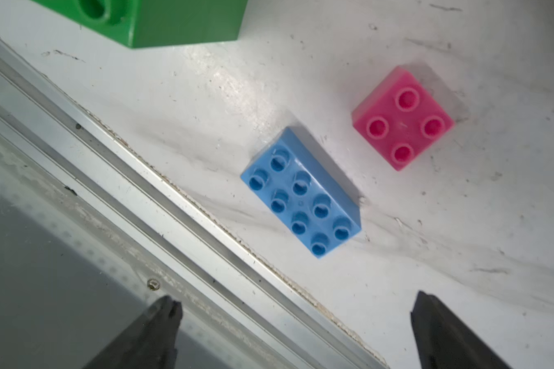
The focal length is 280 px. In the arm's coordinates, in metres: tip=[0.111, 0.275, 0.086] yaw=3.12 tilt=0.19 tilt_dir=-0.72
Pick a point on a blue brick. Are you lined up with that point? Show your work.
Blue brick: pixel (300, 193)
Where the gripper would land: (313, 220)
Gap right in the picture ≈ -0.006 m
Gap up in the picture ≈ 0.016 m
Picture right, in the arm's axes = (cos(yaw), sin(yaw)) = (cos(3.12), sin(3.12)) = (-1.000, 0.022)
Picture up, in the arm's axes = (-sin(yaw), cos(yaw)) = (-0.022, -1.000)
Move = gap right * picture right + gap up * picture up = -0.006 * (-1.000, 0.022) + 0.016 * (-0.022, -1.000) = (0.006, -0.016) m
Goal = tip + move = (0.111, 0.275) + (0.006, -0.016) = (0.117, 0.259) m
Length of the move = sqrt(0.006^2 + (-0.016)^2) = 0.017 m
Lined up (within 0.02 m)? 0.017 < 0.02, so yes
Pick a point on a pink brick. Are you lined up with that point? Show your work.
Pink brick: pixel (402, 121)
Where the gripper would land: (313, 220)
Gap right in the picture ≈ 0.038 m
Gap up in the picture ≈ 0.052 m
Picture right, in the arm's axes = (cos(yaw), sin(yaw)) = (cos(3.12), sin(3.12)) = (-1.000, 0.022)
Picture up, in the arm's axes = (-sin(yaw), cos(yaw)) = (-0.022, -1.000)
Move = gap right * picture right + gap up * picture up = 0.038 * (-1.000, 0.022) + 0.052 * (-0.022, -1.000) = (-0.039, -0.051) m
Goal = tip + move = (0.111, 0.275) + (-0.039, -0.051) = (0.072, 0.224) m
Length of the move = sqrt((-0.039)^2 + (-0.051)^2) = 0.064 m
Lined up (within 0.02 m)? 0.064 >= 0.02, so no
